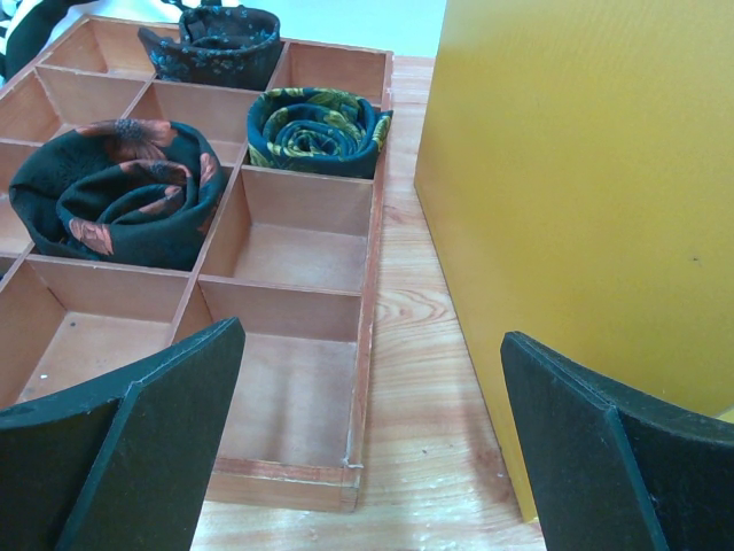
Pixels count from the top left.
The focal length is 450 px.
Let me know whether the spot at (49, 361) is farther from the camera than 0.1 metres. Yes
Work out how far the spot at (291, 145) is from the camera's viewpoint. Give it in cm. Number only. 29.3
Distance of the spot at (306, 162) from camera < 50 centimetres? Yes
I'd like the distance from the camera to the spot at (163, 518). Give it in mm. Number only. 96
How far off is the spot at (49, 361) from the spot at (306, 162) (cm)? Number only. 17.6
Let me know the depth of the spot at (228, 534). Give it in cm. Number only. 19.2
